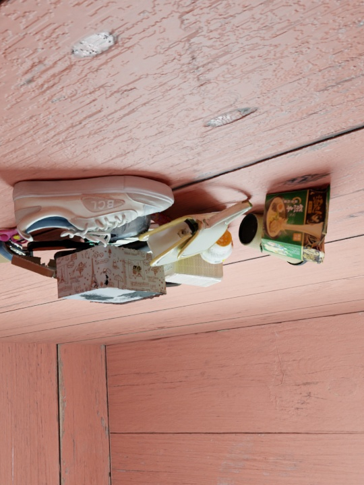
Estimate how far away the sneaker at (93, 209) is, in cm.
92.0
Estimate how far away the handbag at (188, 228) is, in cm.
104.5
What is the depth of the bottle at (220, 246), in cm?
121.9
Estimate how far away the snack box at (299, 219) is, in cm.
103.7
